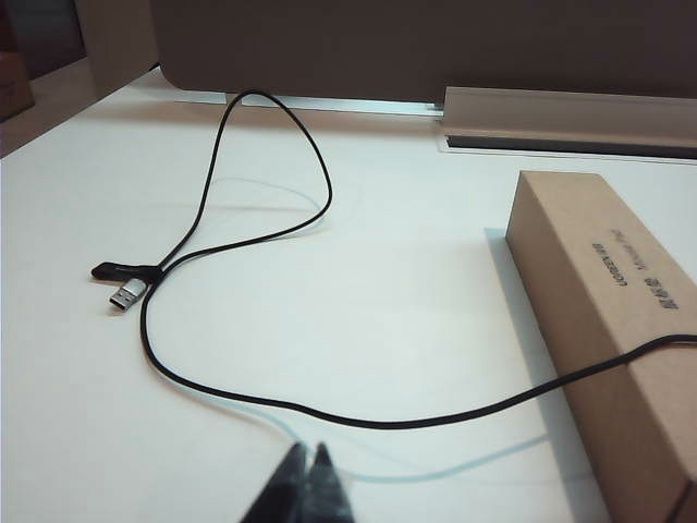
The cardboard box seen at (x=608, y=291) appears at a camera distance of 28 cm.
The cardboard box seen at (x=608, y=291) is positioned to the gripper's right.
